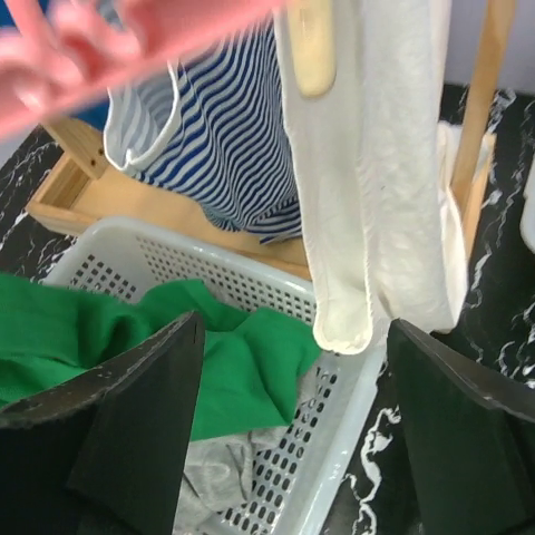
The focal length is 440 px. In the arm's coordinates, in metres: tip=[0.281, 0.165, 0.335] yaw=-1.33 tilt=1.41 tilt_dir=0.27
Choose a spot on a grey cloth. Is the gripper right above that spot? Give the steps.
Grey cloth: pixel (216, 484)
Going straight down, the gripper lands at: (349, 438)
Offset right in the picture ≈ -0.126 m
Offset up in the picture ≈ -0.024 m
Picture right, in the arm's axes = (cos(yaw), sin(yaw)) = (cos(-1.33), sin(-1.33)) = (0.238, -0.971)
Picture up, in the arm's axes = (-sin(yaw), cos(yaw)) = (0.971, 0.238)
Move = offset right × picture right + offset up × picture up = -0.126 × (0.238, -0.971) + (-0.024) × (0.971, 0.238) = (-0.053, 0.117) m
New position = tip + move = (0.281, 0.165) + (-0.053, 0.117) = (0.228, 0.282) m
Distance to move = √((-0.053)² + 0.117²) = 0.128 m
Lined up (within 0.02 m)? 0.128 ≥ 0.02, so no
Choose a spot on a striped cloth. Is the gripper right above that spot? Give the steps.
Striped cloth: pixel (196, 130)
Going straight down, the gripper lands at: (349, 438)
Offset right in the picture ≈ -0.070 m
Offset up in the picture ≈ 0.157 m
Picture right, in the arm's axes = (cos(yaw), sin(yaw)) = (cos(-1.33), sin(-1.33)) = (0.238, -0.971)
Picture up, in the arm's axes = (-sin(yaw), cos(yaw)) = (0.971, 0.238)
Move = offset right × picture right + offset up × picture up = -0.070 × (0.238, -0.971) + 0.157 × (0.971, 0.238) = (0.136, 0.105) m
New position = tip + move = (0.281, 0.165) + (0.136, 0.105) = (0.417, 0.270) m
Distance to move = √(0.136² + 0.105²) = 0.172 m
Lined up (within 0.02 m)? 0.172 ≥ 0.02, so no
